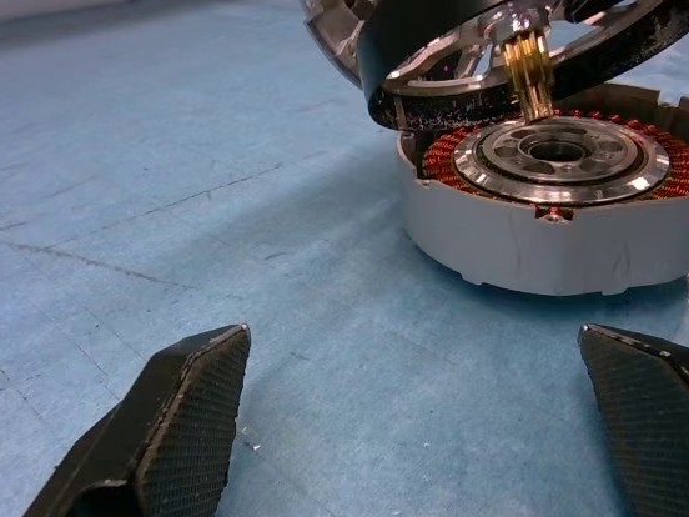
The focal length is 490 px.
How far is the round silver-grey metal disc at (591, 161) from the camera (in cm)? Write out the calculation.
Physical size ≈ 5.9 cm
Edges: (454, 161), (668, 161)
Apparent size = 668 - 454 = 214 px
Distance = focal length × physical size / apparent size = 490 × 5.9 / 214 = 13.5 cm
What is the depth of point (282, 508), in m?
0.092
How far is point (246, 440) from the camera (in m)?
0.103
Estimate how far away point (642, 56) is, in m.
0.114
